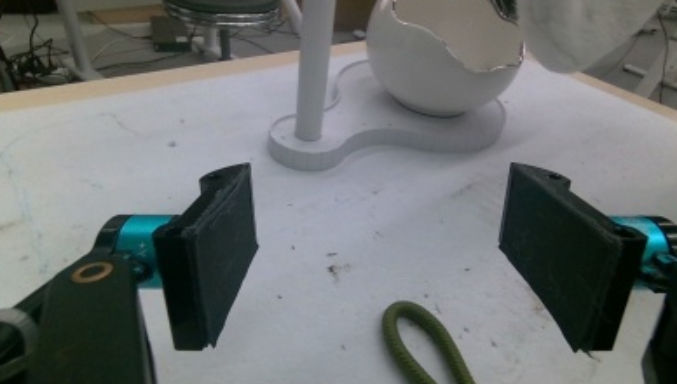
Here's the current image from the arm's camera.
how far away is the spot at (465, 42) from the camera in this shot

36.0 cm

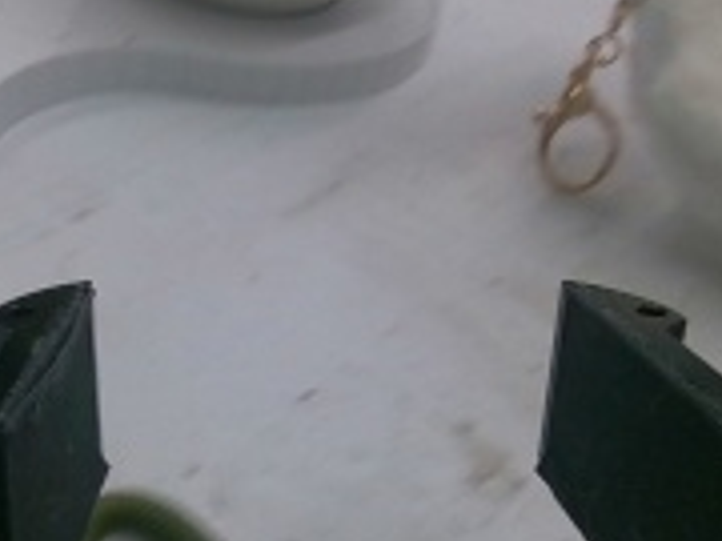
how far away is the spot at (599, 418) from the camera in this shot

10.1 cm

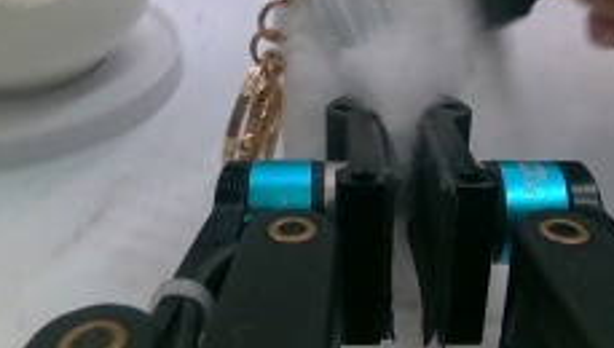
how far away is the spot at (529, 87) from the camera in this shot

34.8 cm

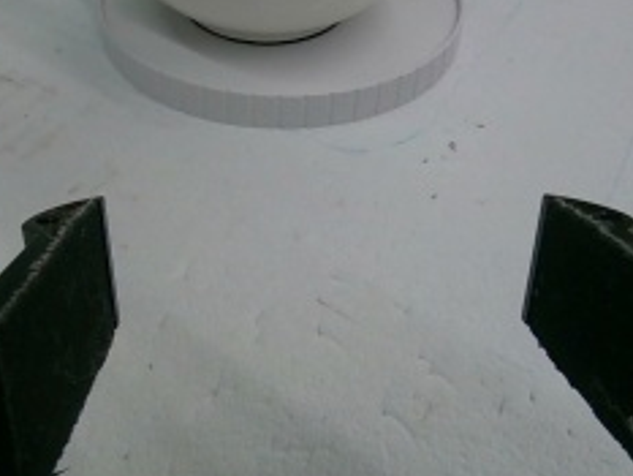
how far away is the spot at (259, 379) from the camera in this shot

16.1 cm

